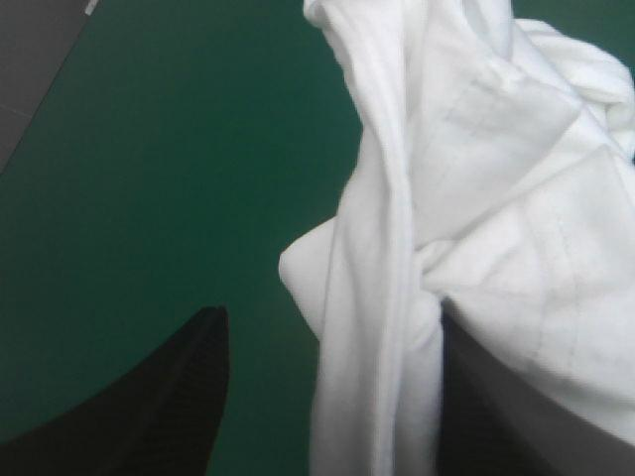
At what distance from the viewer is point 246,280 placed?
0.887ft

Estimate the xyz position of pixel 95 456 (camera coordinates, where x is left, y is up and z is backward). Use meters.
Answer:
(0.027, -0.030, -0.062)

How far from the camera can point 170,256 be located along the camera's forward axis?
313 millimetres

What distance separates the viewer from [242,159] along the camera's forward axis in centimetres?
29.8

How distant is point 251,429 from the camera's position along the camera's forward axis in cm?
24.4

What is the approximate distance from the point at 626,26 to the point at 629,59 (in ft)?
0.046

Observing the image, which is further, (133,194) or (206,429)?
(133,194)

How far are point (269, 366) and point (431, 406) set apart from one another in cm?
15.2

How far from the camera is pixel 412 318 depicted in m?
0.111

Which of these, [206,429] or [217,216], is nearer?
[206,429]

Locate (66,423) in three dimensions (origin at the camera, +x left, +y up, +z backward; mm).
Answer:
(36, -30, -71)

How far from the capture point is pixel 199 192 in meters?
0.313

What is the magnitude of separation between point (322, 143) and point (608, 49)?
0.134m

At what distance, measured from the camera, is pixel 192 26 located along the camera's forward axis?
0.367 metres

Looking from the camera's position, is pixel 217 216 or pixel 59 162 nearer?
pixel 217 216

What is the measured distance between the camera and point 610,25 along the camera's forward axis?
0.632ft

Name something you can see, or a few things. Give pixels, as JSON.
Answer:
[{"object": "T-shirt", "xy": [496, 198]}]
